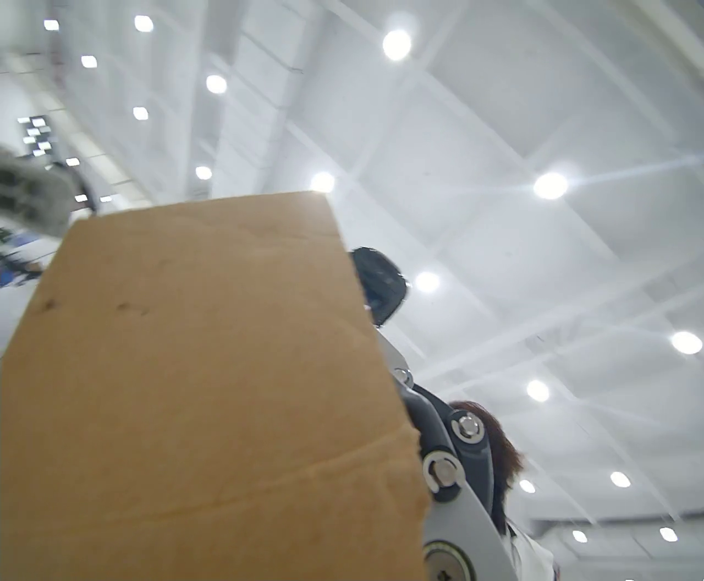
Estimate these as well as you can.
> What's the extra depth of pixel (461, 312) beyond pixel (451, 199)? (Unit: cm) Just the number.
88
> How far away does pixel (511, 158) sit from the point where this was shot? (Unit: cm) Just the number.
390
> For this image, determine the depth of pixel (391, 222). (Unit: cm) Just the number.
537
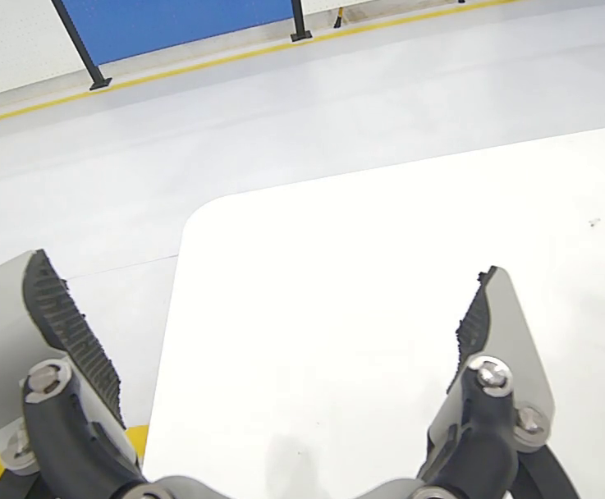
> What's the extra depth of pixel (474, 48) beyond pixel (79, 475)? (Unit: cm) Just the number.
211
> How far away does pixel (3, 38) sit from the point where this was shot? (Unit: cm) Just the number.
235
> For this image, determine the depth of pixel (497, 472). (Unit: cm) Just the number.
7
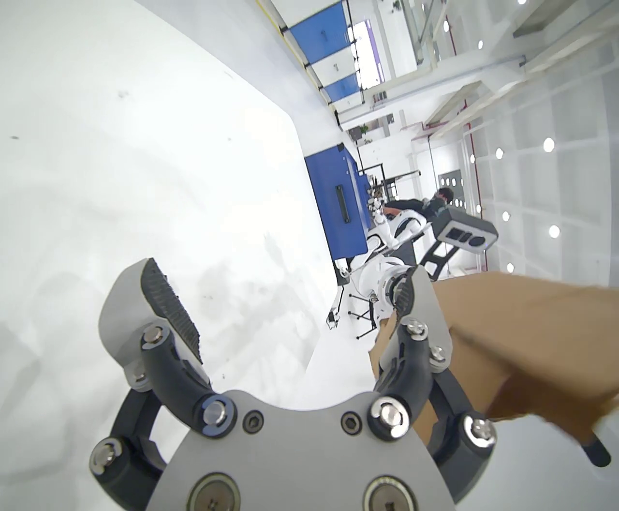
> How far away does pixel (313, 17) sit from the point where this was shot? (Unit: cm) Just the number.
339
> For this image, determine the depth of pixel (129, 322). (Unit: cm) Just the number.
8
